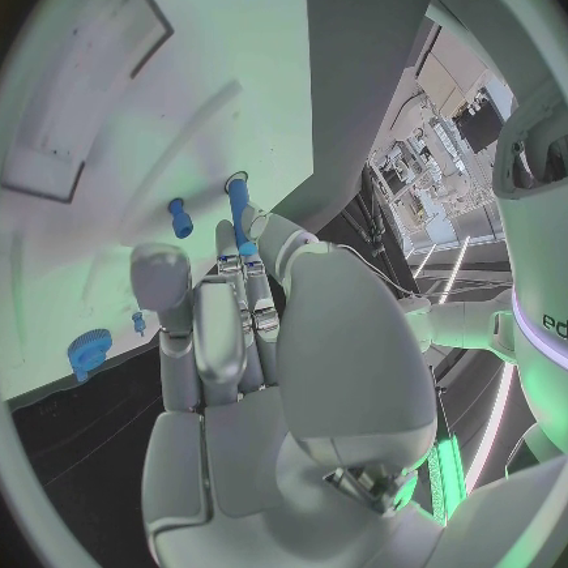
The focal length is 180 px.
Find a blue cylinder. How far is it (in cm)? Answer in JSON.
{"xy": [183, 227], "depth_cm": 9.9}
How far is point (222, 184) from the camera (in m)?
0.126
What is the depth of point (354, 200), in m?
0.699
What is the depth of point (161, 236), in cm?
11.7
